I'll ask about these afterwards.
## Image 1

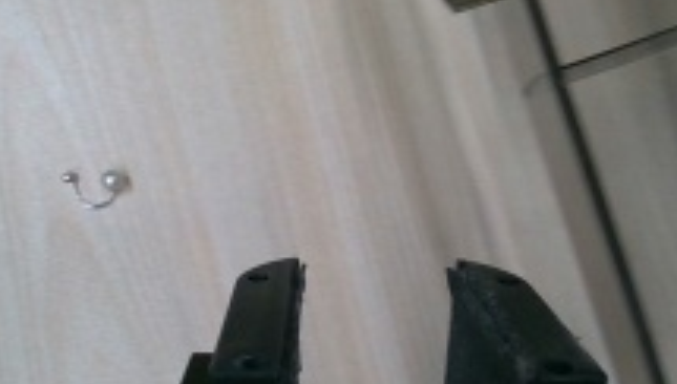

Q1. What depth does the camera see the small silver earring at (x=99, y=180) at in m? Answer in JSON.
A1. {"result_m": 0.176}

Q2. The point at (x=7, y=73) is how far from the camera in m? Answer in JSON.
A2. {"result_m": 0.179}

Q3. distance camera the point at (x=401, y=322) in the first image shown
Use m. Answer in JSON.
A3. {"result_m": 0.174}

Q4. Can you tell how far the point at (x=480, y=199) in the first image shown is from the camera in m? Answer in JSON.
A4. {"result_m": 0.178}

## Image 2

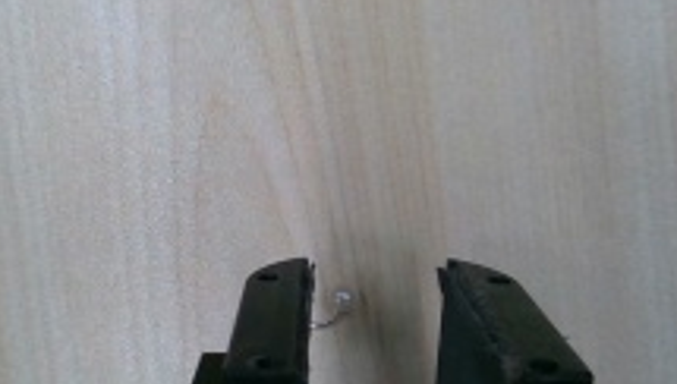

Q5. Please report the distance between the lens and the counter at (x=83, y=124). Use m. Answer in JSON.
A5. {"result_m": 0.127}

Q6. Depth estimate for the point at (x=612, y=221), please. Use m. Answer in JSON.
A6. {"result_m": 0.123}

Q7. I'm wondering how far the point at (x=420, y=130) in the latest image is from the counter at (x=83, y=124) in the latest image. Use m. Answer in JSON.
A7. {"result_m": 0.062}

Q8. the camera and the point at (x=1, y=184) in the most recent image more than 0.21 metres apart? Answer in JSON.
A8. {"result": false}

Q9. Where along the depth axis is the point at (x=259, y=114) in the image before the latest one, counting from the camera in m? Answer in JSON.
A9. {"result_m": 0.179}

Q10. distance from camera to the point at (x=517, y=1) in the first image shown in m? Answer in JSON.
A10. {"result_m": 0.183}

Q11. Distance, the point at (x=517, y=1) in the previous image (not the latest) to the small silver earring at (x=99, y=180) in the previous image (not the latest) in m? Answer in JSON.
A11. {"result_m": 0.117}

